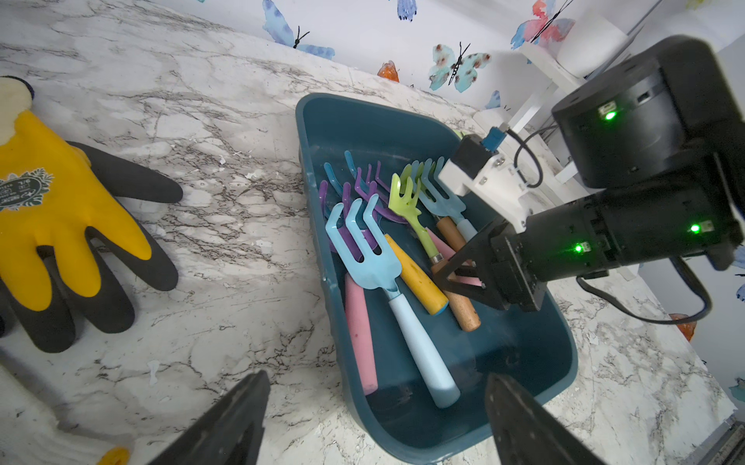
the pink handle at pixel column 355, row 307 forward distance from tips along the gripper's axis: 12.8cm
the pink handle at pixel column 355, row 307 lateral offset from the fingertips: 1.9cm left
required lateral move for the dark teal storage box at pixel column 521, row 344: right
